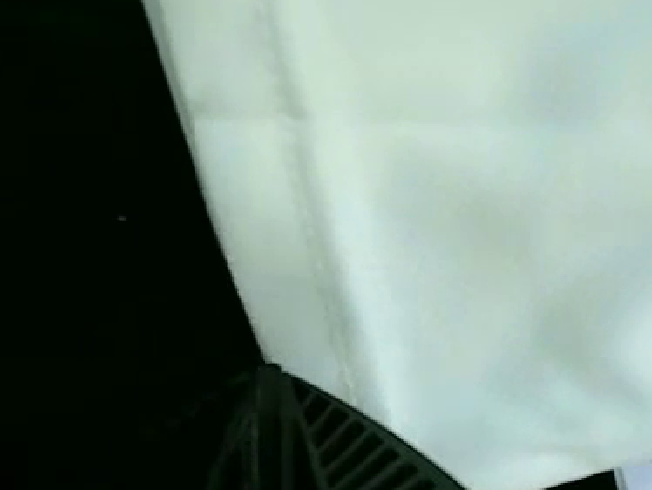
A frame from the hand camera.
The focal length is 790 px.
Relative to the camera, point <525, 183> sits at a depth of 15.3 centimeters.
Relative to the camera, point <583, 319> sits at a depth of 15.7 centimeters.
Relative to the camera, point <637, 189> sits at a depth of 15.7 centimeters.
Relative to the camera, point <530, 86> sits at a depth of 15.3 centimeters.
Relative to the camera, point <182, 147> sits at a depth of 14.5 centimeters.
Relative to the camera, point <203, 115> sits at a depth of 14.5 centimeters.
